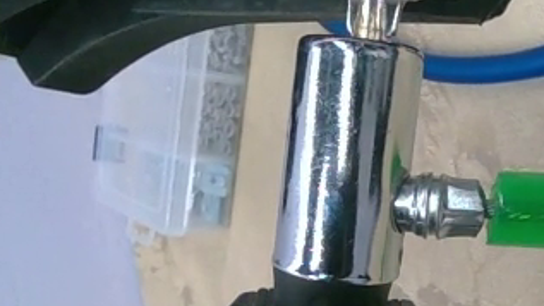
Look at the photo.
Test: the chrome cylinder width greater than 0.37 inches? yes
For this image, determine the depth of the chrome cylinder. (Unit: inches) roughly 5 inches
